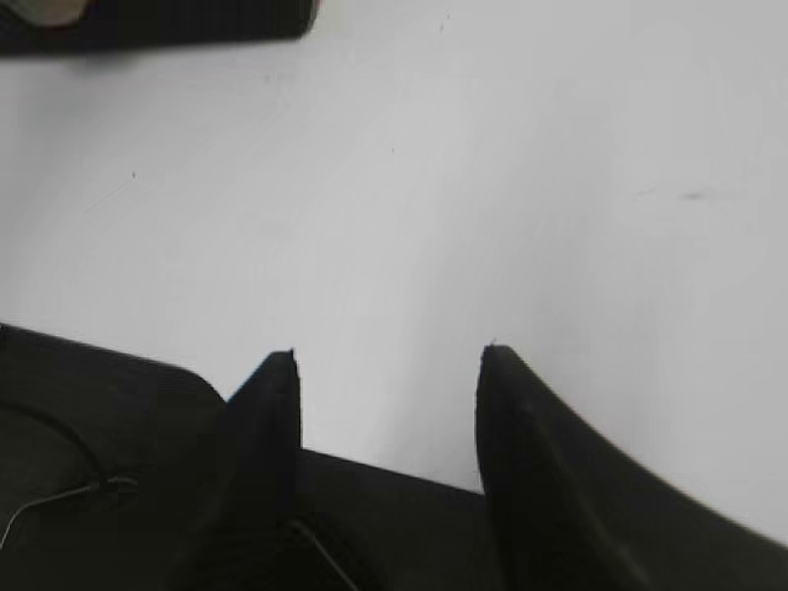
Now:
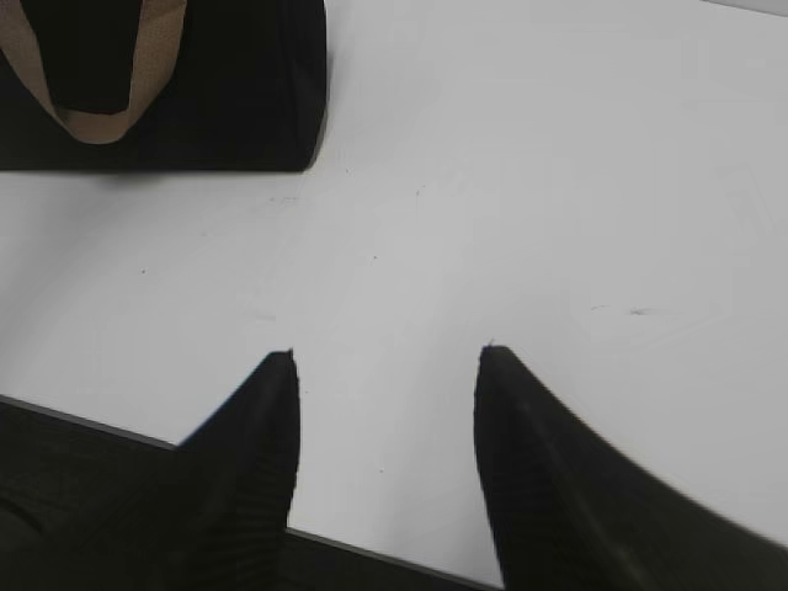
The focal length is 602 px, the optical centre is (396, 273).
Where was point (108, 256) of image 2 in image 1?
[92, 158]
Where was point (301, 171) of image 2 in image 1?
[298, 36]
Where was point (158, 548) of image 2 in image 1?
on the gripper
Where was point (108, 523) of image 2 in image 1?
on the gripper
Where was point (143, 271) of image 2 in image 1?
[132, 174]
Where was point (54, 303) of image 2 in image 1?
[42, 217]
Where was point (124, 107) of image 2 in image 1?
out of view
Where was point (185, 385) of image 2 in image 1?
[193, 304]
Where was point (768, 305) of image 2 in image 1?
out of view
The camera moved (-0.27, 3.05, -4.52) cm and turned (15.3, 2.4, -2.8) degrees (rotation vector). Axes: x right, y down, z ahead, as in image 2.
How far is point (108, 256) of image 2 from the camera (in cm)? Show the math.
Same point in image 1: (92, 158)
Lens distortion: small
With the camera's turn undone = (92, 158) rotated by (-15.3, -2.4, 2.8) degrees = (68, 304)
Disparity in y = 304 − 256 = 48 px
Pixels from centre = 304 − 273 = 31 px
Depth = (focal length × move down − pixels from centre × move ahead) ÷ disparity = (602 × 3.05 − 31 × (-4.52)) ÷ 48 = (1836.1 − (-140.12)) ÷ 48 = 1976.22 ÷ 48 = 41.2 cm
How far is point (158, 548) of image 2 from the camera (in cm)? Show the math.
Same point in image 1: it moves with the camera, so can't triangulate
Estimated depth ≈ 6.1 cm
